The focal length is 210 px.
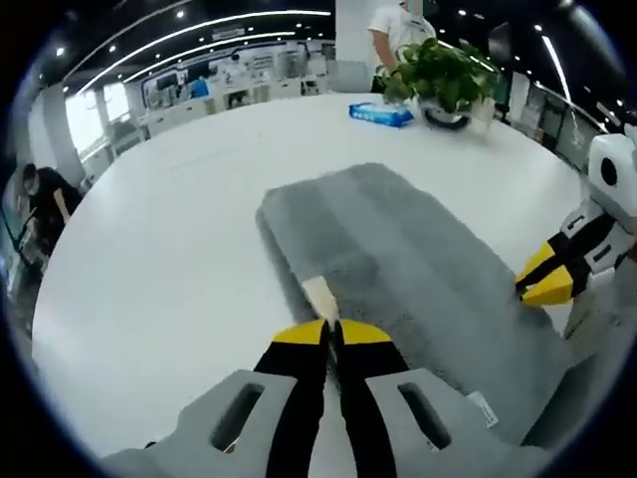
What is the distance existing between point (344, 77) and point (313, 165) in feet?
7.247

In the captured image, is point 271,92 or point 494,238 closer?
point 494,238

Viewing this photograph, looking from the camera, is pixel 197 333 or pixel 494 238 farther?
pixel 494 238

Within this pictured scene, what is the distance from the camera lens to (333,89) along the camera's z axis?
1.915m

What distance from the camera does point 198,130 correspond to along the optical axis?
581 mm

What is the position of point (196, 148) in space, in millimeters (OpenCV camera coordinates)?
(-332, -215, 436)

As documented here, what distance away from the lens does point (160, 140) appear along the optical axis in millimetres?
606

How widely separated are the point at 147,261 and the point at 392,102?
70.3 cm

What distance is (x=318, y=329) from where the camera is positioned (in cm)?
9.6

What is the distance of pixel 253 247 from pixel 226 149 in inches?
12.43

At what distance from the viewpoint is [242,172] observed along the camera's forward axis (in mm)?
314

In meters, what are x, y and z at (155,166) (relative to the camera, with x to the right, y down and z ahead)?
(-0.447, -0.173, 0.399)

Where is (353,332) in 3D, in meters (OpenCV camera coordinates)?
(0.013, 0.046, 0.091)

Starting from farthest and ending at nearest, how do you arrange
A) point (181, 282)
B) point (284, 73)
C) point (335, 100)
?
1. point (284, 73)
2. point (335, 100)
3. point (181, 282)

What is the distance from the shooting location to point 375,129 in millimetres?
464

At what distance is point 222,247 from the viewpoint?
7.94 inches

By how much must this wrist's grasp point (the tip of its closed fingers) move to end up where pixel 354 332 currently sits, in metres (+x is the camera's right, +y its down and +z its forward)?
(0.016, -0.004, -0.034)

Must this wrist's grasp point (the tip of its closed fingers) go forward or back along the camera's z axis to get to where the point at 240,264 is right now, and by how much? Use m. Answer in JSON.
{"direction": "forward", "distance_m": 0.062}

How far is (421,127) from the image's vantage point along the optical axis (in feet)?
1.669

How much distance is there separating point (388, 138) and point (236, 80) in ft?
9.931

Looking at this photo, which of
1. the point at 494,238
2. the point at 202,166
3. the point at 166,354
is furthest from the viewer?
the point at 202,166

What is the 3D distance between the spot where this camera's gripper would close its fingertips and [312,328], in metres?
0.028

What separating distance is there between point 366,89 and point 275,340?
2.499 m

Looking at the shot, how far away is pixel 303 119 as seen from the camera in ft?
1.786

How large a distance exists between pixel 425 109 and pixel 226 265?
2.096 ft

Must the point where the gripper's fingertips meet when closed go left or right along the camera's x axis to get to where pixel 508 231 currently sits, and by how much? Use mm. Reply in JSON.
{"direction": "right", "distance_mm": 252}
